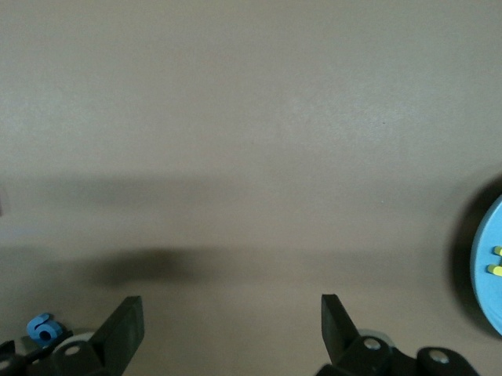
Operator: The gripper needs to line up with the blue plate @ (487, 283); what side-to-side move does that take?
A) left by 25.2 centimetres
B) right by 25.2 centimetres
Robot: B) right by 25.2 centimetres
Operator: what's the forward distance to the blue plate from the fingertips along the gripper's pointing direction
A) 13.6 centimetres
B) 26.2 centimetres
C) 7.1 centimetres
D) 3.7 centimetres
Robot: A) 13.6 centimetres
